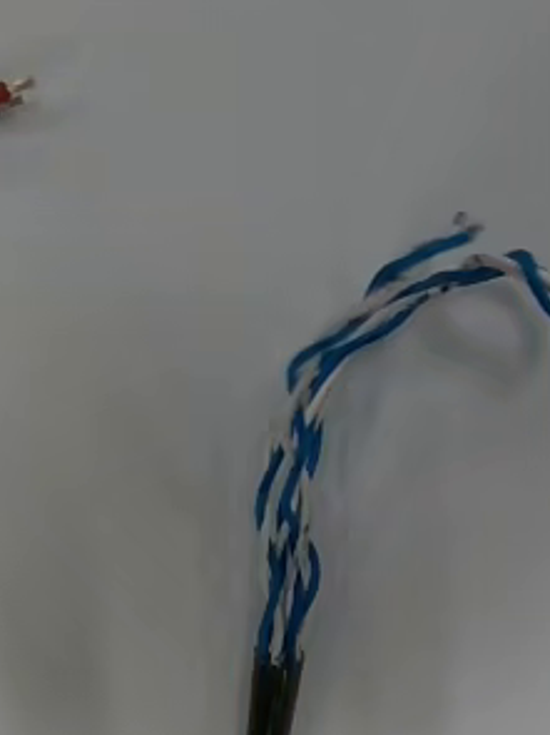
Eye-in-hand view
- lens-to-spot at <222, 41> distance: 4.2 inches
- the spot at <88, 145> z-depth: 4.3 inches
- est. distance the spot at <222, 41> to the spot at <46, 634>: 2.8 inches
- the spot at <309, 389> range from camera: 4.4 inches
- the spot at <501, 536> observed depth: 4.4 inches
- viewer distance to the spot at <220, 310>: 4.4 inches
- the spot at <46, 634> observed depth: 4.7 inches
